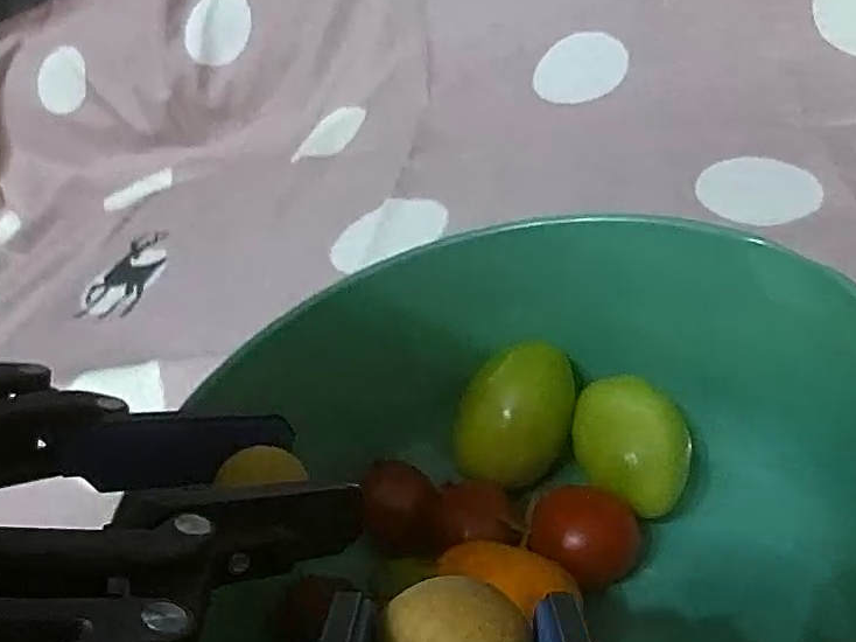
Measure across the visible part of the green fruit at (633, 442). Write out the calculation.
True size ≈ 4.2 cm
Edge pixels: (577, 404), (687, 479)
Size in pixels = √((687 − 577)² + (479 − 404)²) = 133 px
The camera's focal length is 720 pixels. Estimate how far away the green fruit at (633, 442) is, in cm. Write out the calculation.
Depth = focal length × true size / size in pixels = 720 × 4.2 / 133 = 22.7 cm
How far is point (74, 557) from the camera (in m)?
0.105
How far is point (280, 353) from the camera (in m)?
0.221
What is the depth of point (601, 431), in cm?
22.0
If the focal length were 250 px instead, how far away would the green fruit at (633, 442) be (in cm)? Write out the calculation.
Depth = focal length × true size / size in pixels = 250 × 4.2 / 133 = 7.9 cm
